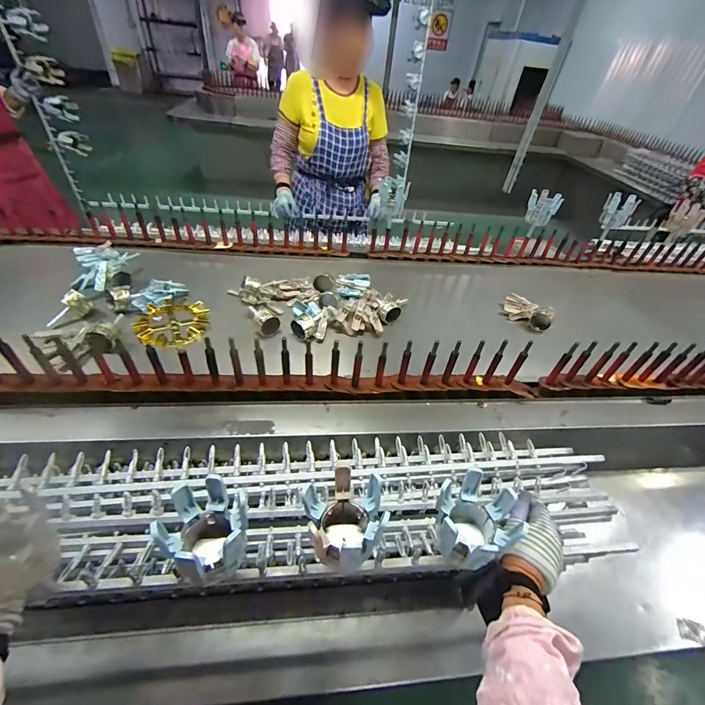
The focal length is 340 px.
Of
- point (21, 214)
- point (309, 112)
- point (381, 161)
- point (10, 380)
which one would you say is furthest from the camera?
point (381, 161)

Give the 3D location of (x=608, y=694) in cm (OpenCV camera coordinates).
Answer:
(85.5, 114.3, 113.9)

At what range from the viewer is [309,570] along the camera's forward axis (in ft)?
1.59

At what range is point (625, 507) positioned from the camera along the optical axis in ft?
2.98

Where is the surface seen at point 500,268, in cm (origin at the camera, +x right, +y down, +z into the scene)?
(56.3, -32.1, 129.8)

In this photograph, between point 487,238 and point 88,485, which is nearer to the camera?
point 88,485

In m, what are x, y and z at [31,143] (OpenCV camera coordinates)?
(-1.605, -1.047, 1.707)

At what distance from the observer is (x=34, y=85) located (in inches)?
60.40

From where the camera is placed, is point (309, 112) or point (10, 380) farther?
point (309, 112)

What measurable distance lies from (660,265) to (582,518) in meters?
1.31

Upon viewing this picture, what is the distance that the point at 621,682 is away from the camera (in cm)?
114.8

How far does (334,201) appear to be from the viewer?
1.58 m

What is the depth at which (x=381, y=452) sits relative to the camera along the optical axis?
0.68 metres

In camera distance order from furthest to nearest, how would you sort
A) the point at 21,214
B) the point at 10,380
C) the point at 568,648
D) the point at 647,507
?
the point at 21,214 > the point at 647,507 > the point at 10,380 > the point at 568,648

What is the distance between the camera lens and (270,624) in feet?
2.06

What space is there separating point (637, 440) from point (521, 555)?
596mm

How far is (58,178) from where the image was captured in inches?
75.12

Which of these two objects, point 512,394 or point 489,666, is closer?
point 489,666

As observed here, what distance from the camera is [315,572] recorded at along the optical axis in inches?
19.05

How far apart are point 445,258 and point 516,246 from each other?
0.28 metres

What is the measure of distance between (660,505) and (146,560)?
118.8cm

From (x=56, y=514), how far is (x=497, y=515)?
675 mm

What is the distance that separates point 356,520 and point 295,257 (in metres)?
0.97
